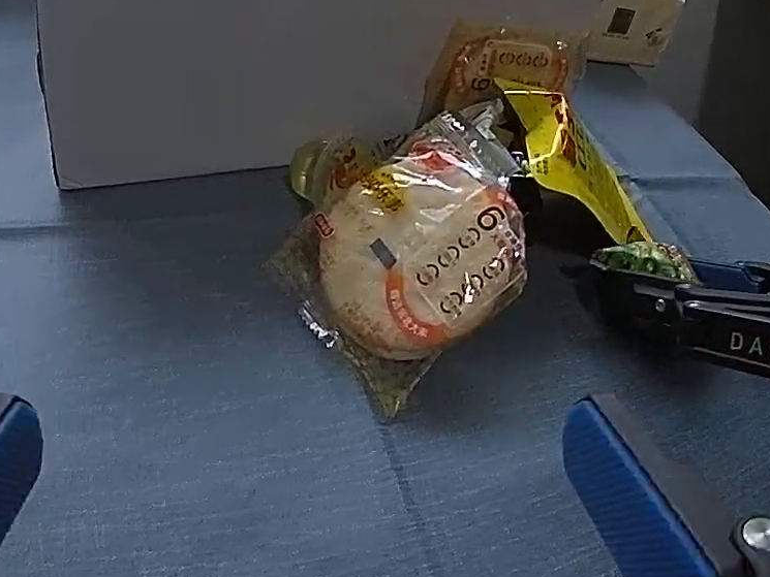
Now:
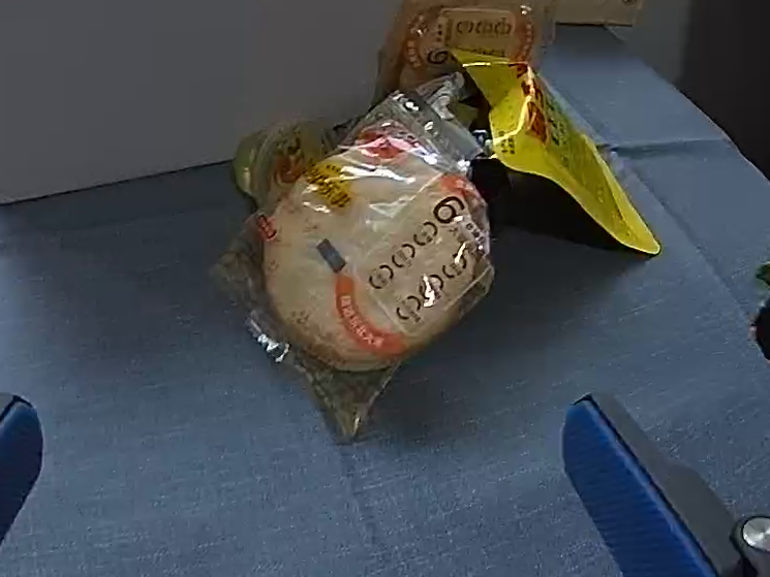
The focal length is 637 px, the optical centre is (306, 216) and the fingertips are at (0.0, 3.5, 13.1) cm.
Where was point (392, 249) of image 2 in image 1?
[438, 250]
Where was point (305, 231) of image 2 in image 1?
[360, 231]
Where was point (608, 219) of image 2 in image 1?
[626, 241]
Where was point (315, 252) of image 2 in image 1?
[369, 250]
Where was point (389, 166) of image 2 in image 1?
[438, 177]
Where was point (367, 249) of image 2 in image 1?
[416, 249]
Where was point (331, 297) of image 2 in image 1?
[381, 291]
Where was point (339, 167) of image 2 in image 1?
[393, 175]
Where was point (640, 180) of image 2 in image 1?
[655, 209]
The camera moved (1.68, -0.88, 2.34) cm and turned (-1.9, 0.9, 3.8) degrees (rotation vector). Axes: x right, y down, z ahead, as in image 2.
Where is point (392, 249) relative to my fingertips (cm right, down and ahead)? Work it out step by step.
In image 1: (438, 250)
Lens distortion: small
Without the rotation = (438, 250) rotated by (1.9, -0.9, -3.8) degrees = (429, 220)
Shift in x = 429 - 392 = 37 px
Pixels from centre = 429 - 306 = 123 px
Depth = (focal length * move right - pixels from centre * move ahead) / shift = (637 * 1.68 - 123 * 2.34) / 37 = (1070.16 - 287.82) / 37 = 782.34 / 37 = 21.1 cm
Right of the camera = (x - centre x) * depth / focal length = (392 - 306) * 21.1 / 637 = 2.8 cm
Down from the camera = (y - centre y) * depth / focal length = (249 - 216) * 21.1 / 637 = 1.1 cm
From the fingertips = (right, down, depth) - fingertips = (2.8, 1.1, 21.1) - (0.0, 3.5, 13.1) = (2.8, -2.4, 8.0) cm
Is that point where the fingertips would close? no
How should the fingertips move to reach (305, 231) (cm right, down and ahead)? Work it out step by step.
In image 1: (360, 231)
Lens distortion: small
Without the rotation = (360, 231) rotated by (1.9, -0.9, -3.8) degrees = (350, 207)
Shift in x = 350 - 305 = 45 px
Pixels from centre = 350 - 306 = 44 px
Depth = (focal length * move right - pixels from centre * move ahead) / shift = (637 * 1.68 - 44 * 2.34) / 45 = (1070.16 - 102.96) / 45 = 967.2 / 45 = 21.5 cm
Right of the camera = (x - centre x) * depth / focal length = (305 - 306) * 21.5 / 637 = 0.0 cm
Down from the camera = (y - centre y) * depth / focal length = (231 - 216) * 21.5 / 637 = 0.5 cm
From the fingertips = (right, down, depth) - fingertips = (0.0, 0.5, 21.5) - (0.0, 3.5, 13.1) = (0.0, -3.0, 8.4) cm
Is that point where the fingertips would close? no
